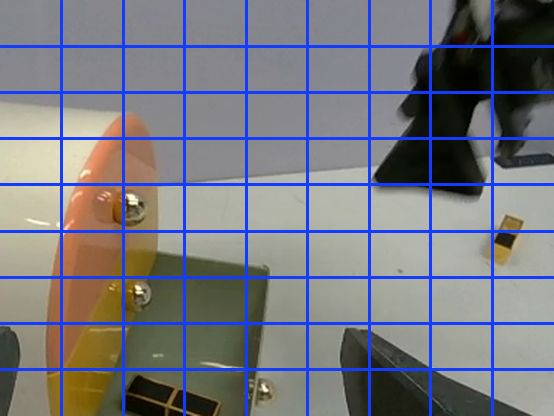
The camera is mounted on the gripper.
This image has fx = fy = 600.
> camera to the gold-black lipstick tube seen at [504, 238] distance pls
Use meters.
Looks like 0.734m.
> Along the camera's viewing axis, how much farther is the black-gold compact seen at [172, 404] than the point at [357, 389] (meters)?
I'd say 0.299m.
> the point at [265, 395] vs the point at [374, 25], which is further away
The point at [374, 25] is further away.
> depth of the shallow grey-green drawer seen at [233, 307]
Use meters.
It's about 0.507m away.
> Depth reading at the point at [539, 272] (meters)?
The depth is 0.723m.
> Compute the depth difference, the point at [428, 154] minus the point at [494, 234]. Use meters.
Close to -0.374m.
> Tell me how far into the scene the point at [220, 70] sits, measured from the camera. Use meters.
Depth: 0.715m.
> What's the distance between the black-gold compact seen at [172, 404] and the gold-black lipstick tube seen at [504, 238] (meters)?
Around 0.468m.
